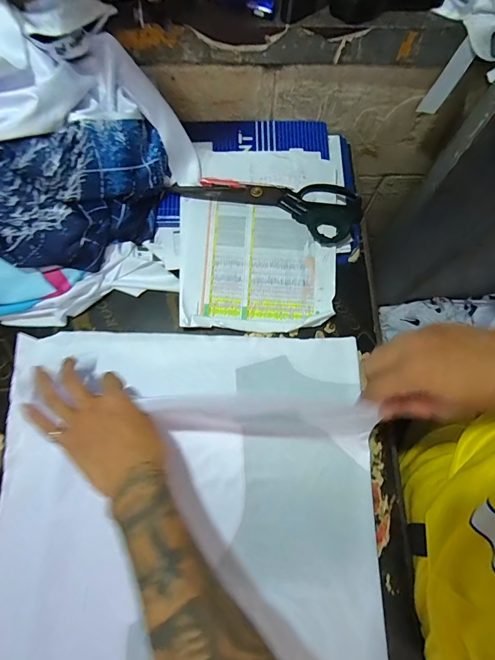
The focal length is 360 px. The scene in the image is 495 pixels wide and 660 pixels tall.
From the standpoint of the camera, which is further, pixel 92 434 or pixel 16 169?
pixel 16 169

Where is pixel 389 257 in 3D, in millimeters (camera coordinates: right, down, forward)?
(396, -198, 1019)

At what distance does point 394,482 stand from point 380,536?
0.218ft

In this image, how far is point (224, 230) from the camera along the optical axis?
53.1 centimetres

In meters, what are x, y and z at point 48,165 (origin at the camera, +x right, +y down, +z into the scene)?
(-0.231, -0.189, 0.418)

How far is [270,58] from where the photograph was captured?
0.48 metres

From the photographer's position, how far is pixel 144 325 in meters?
0.51

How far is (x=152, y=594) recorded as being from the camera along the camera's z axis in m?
0.26

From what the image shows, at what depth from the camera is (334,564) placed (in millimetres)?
419

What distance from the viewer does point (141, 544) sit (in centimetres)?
28.3

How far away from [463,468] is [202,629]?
25.9 centimetres

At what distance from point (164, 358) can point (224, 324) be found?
0.10m

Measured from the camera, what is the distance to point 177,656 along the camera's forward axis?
0.738 feet

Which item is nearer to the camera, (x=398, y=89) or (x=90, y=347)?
(x=90, y=347)

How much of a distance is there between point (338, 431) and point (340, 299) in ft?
0.62

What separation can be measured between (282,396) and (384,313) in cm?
77.0

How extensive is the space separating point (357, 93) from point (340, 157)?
85 millimetres

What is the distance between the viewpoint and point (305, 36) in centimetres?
46.0

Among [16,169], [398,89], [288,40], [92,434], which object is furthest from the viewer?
[398,89]

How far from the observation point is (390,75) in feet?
1.70

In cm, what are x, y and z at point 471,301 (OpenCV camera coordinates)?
(66.4, -8.0, 108.3)

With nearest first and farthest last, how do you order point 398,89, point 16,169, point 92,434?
point 92,434
point 16,169
point 398,89

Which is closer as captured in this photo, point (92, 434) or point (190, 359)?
point (92, 434)
